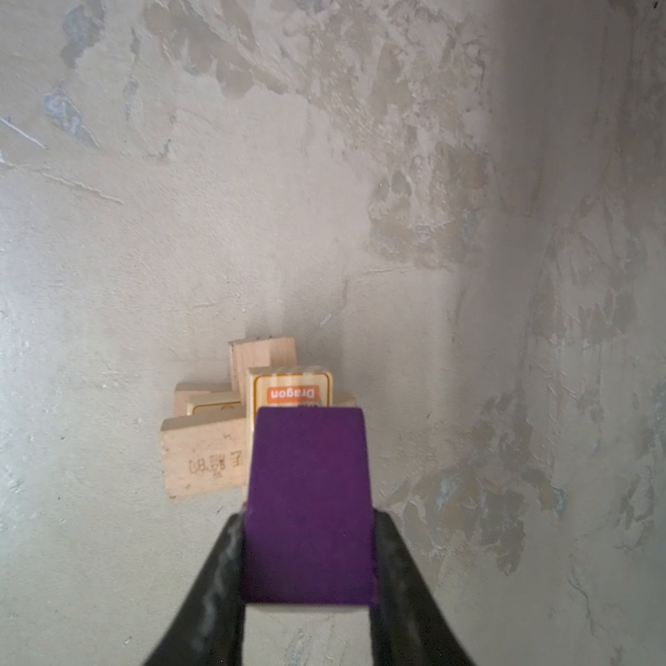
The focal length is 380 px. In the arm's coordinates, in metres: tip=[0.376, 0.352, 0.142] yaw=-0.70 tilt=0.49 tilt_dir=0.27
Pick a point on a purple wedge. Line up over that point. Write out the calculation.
Purple wedge: pixel (307, 506)
Where the gripper would land: (302, 541)
Gap right in the picture ≈ 0.000 m
Gap up in the picture ≈ 0.011 m
Picture right, in the arm's axes = (cos(yaw), sin(yaw)) = (cos(-0.70), sin(-0.70)) = (0.765, -0.644)
Picture up, in the arm's axes = (-sin(yaw), cos(yaw)) = (0.644, 0.765)
Move = gap right × picture right + gap up × picture up = 0.000 × (0.765, -0.644) + 0.011 × (0.644, 0.765) = (0.007, 0.008) m
New position = tip + move = (0.376, 0.352) + (0.007, 0.008) = (0.383, 0.360) m
Length of the move = √(0.007² + 0.008²) = 0.011 m
Lined up already (within 0.02 m)? 0.011 < 0.02, so yes
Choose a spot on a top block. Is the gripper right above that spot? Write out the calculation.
Top block: pixel (292, 392)
Where the gripper would land: (302, 541)
Gap right in the picture ≈ 0.007 m (as if seen from straight overhead; perspective puts the point's pixel left of the landing spot)
Gap up in the picture ≈ 0.027 m
Picture right, in the arm's axes = (cos(yaw), sin(yaw)) = (cos(-0.70), sin(-0.70)) = (0.765, -0.644)
Picture up, in the arm's axes = (-sin(yaw), cos(yaw)) = (0.644, 0.765)
Move = gap right × picture right + gap up × picture up = 0.007 × (0.765, -0.644) + 0.027 × (0.644, 0.765) = (0.023, 0.016) m
New position = tip + move = (0.376, 0.352) + (0.023, 0.016) = (0.399, 0.368) m
Length of the move = √(0.023² + 0.016²) = 0.028 m
Lined up (within 0.02 m)? 0.028 ≥ 0.02, so no
